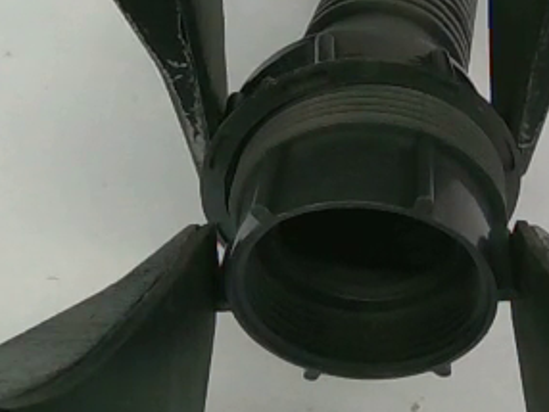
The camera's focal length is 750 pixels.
Distance from camera: which is greater, point <93, 62> or point <215, 156>?
=> point <93, 62>
Can you tell me whether point <459, 297> or point <66, 190> is closer to the camera?
=> point <459, 297>
Next: depth of point <519, 386> minus depth of point <233, 292>. (Unit: mm) Digits only.
=> 187
What is the distance between the camera and point <202, 43>? (Unit: mm) Digits only.
=> 148
